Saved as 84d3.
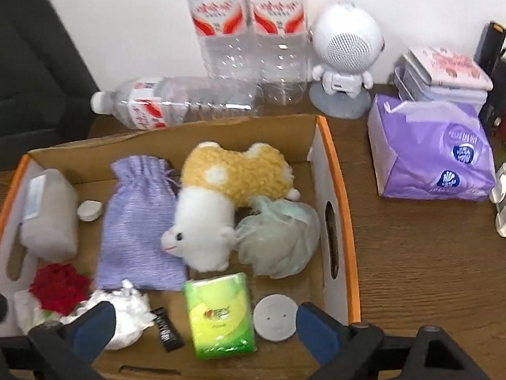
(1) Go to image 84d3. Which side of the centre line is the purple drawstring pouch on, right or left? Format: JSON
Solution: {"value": "left"}
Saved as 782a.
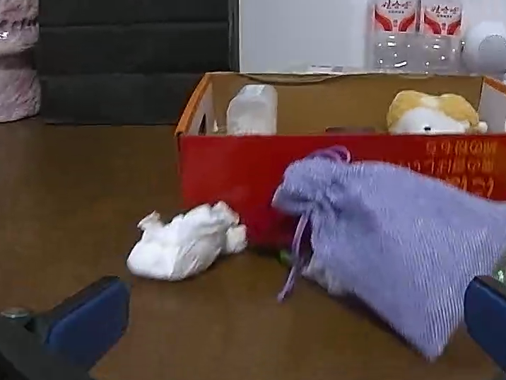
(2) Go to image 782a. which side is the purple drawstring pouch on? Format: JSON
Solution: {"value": "right"}
